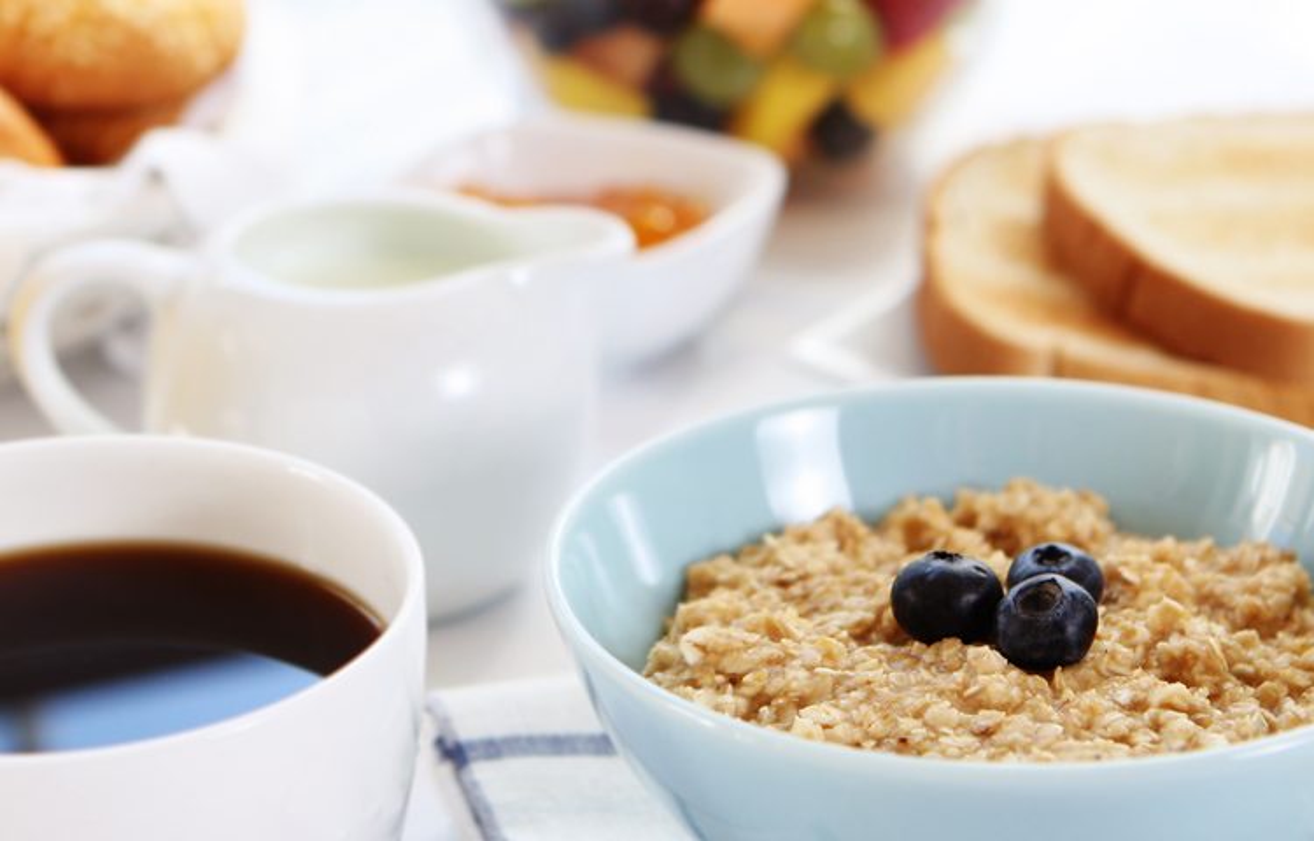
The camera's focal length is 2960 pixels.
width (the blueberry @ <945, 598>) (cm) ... 1.7
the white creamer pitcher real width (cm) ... 10.2
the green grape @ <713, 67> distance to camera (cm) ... 66.9
